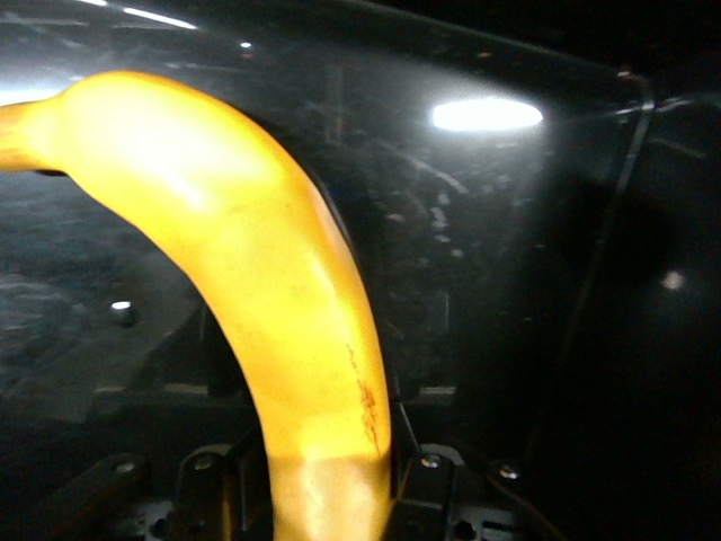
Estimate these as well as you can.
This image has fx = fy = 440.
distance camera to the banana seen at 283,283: 9 centimeters.
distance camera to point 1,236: 14 centimeters.
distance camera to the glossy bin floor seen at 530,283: 14 centimeters.
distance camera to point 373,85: 13 centimeters.
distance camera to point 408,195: 14 centimeters.
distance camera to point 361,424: 11 centimeters.
